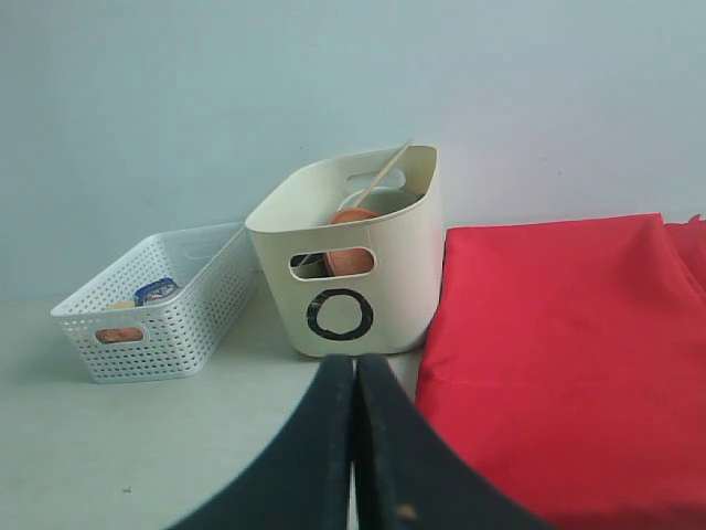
pixel (372, 326) depth estimate	503 mm.
point-to-point distance pixel (377, 332)–pixel (674, 146)	405 mm.
pixel (674, 146) distance from viewpoint	617 mm.
farther one between pixel (377, 332) and pixel (513, 210)	Pixel (513, 210).
depth reading for pixel (463, 266)	598 mm.
